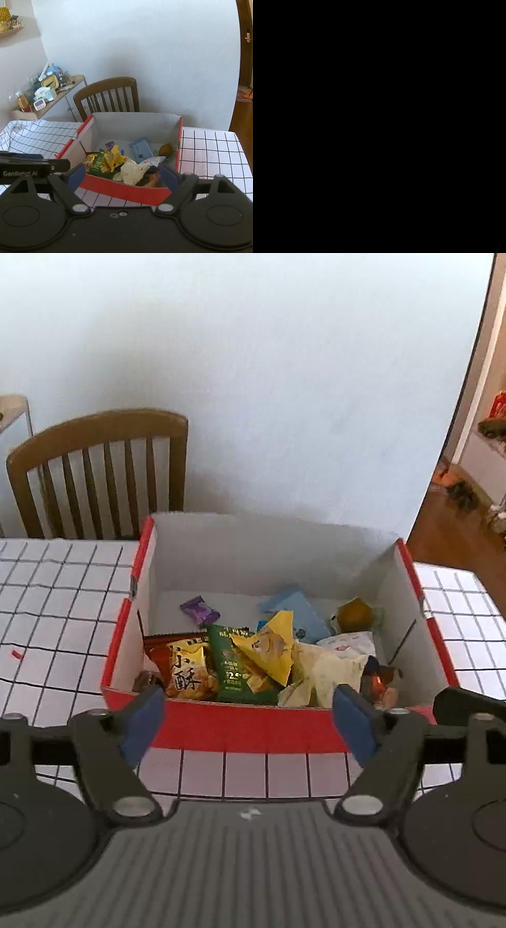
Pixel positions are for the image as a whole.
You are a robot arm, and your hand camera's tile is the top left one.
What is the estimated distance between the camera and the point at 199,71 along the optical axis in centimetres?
90.7

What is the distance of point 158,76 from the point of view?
1.030 m

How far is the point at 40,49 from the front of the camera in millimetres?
1023

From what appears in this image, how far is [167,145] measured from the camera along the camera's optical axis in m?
0.389

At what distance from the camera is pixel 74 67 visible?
1.145m

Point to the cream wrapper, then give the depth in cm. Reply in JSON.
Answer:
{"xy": [130, 172], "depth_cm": 29.2}

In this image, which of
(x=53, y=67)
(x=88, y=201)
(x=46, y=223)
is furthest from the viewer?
(x=53, y=67)

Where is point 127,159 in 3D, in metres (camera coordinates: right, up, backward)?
(0.002, -0.077, -0.336)

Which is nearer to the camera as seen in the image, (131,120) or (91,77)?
(131,120)

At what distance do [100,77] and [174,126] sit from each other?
939mm

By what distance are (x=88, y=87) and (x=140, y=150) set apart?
69.3 centimetres

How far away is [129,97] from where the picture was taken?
1061 mm

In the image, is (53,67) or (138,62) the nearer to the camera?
(138,62)

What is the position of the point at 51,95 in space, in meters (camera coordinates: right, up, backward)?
(-0.508, 0.214, -0.881)

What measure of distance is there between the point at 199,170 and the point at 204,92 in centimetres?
86.6

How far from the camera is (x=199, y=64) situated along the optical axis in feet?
2.865

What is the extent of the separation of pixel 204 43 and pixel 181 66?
25.2cm

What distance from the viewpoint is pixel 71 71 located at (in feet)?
3.861
